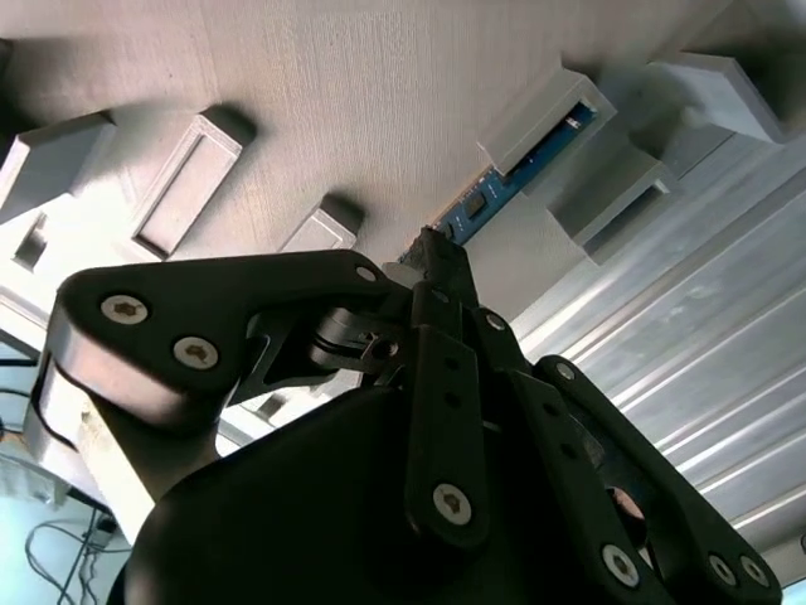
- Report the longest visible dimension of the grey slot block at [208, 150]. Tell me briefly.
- Estimated 5.7 cm.
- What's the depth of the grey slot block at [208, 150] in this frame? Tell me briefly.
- Maybe 16.2 cm.
